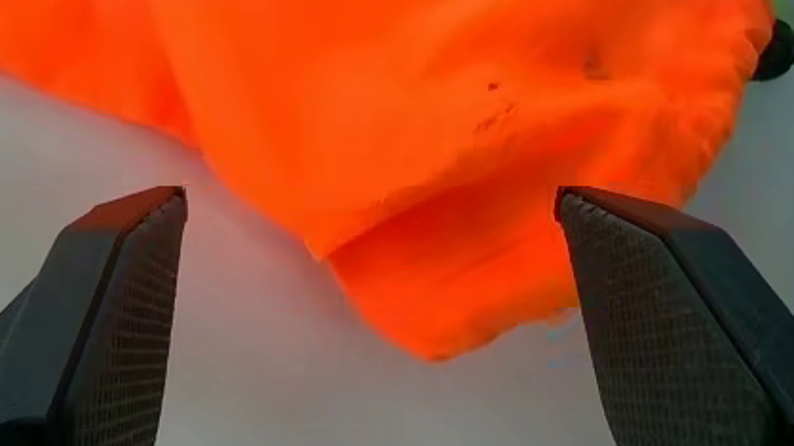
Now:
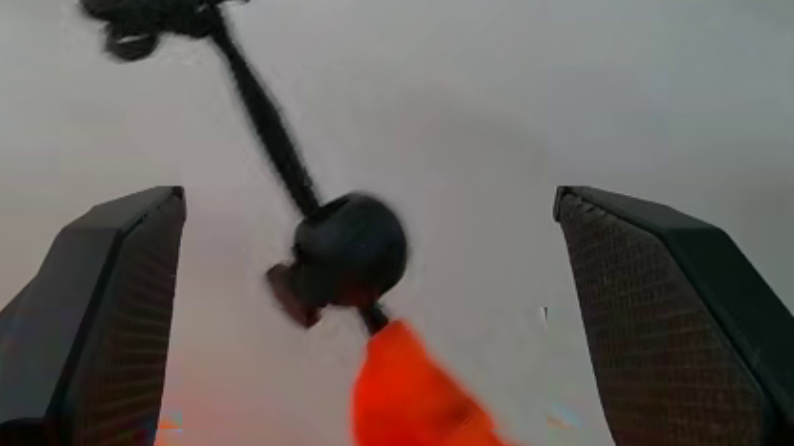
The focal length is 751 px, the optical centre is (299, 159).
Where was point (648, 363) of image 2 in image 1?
on the gripper
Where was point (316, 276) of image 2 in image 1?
moved
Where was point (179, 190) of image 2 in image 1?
on the gripper
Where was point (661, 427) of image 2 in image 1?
on the gripper
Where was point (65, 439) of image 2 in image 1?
on the gripper
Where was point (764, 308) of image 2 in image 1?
on the gripper
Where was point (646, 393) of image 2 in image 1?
on the gripper
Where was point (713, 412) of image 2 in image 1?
on the gripper
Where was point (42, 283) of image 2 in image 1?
on the gripper
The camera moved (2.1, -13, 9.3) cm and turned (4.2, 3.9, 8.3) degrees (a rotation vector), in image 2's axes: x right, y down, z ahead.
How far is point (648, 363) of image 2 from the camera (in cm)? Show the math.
Match in image 1: it moves with the camera, so can't triangulate
Depth ≈ 7.8 cm
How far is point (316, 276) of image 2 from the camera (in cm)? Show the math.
Match in image 1: it moved, so can't triangulate
Depth ≈ 11.0 cm
